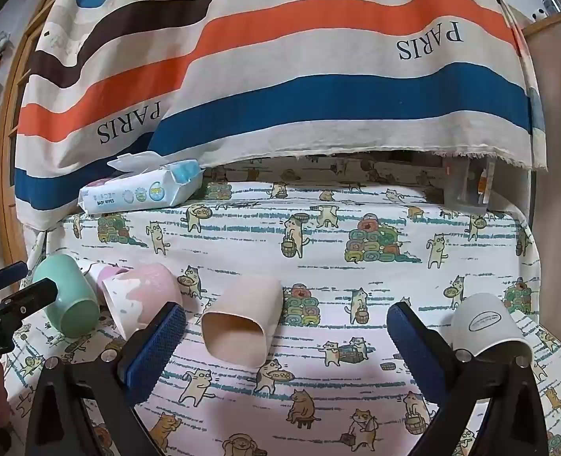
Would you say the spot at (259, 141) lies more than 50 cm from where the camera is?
nope
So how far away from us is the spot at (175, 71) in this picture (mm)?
336 mm
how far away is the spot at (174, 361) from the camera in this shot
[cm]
22.2 cm
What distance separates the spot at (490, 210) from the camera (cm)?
27.1 cm
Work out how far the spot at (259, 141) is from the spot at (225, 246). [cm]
16.0 cm
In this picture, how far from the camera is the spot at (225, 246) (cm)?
31.1 cm
